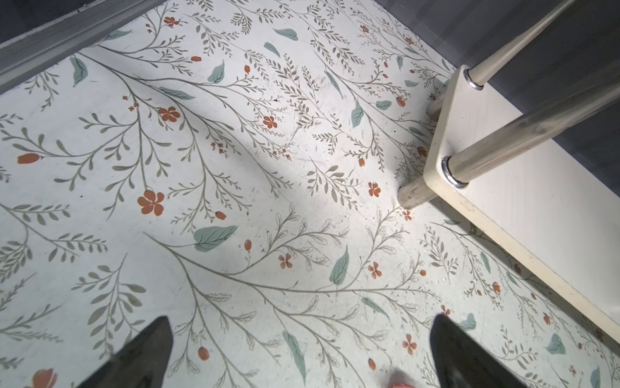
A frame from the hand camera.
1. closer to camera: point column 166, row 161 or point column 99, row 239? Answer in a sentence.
Between point column 166, row 161 and point column 99, row 239, the one closer to the camera is point column 99, row 239.
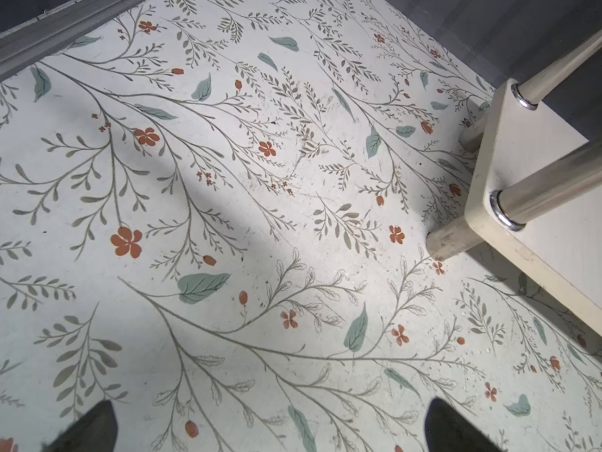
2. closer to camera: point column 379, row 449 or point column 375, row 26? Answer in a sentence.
Between point column 379, row 449 and point column 375, row 26, the one closer to the camera is point column 379, row 449.
